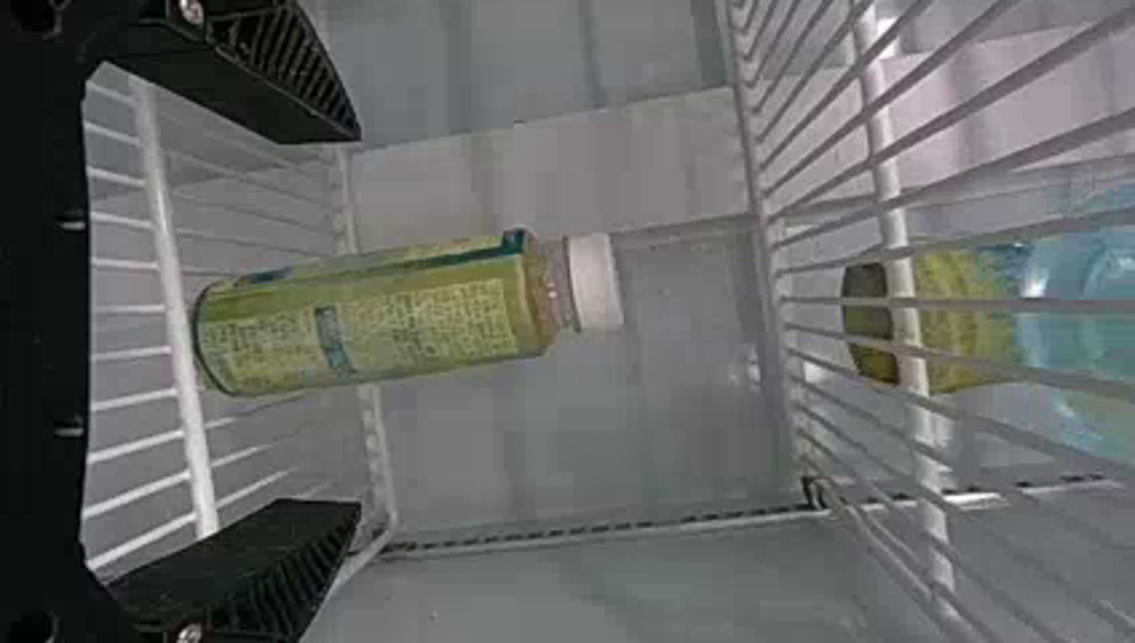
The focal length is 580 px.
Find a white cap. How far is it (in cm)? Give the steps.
Pixel: (592, 269)
Edges: (587, 235), (602, 328)
Apparent span = √((602 − 587)² + (328 − 235)²) = 94 px
Real span ≈ 3.8 cm
Depth = focal length × real span ÷ apparent span = 580 × 3.8 ÷ 94 = 23.4 cm
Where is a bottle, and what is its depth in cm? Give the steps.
Pixel: (424, 309)
Edges: (195, 345), (616, 279)
Apparent span = √((616 − 195)² + (345 − 279)²) = 426 px
Real span ≈ 17.7 cm
Depth = focal length × real span ÷ apparent span = 580 × 17.7 ÷ 426 = 24.1 cm
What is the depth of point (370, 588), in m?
0.34
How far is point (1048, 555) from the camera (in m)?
0.27
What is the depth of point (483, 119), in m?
0.41
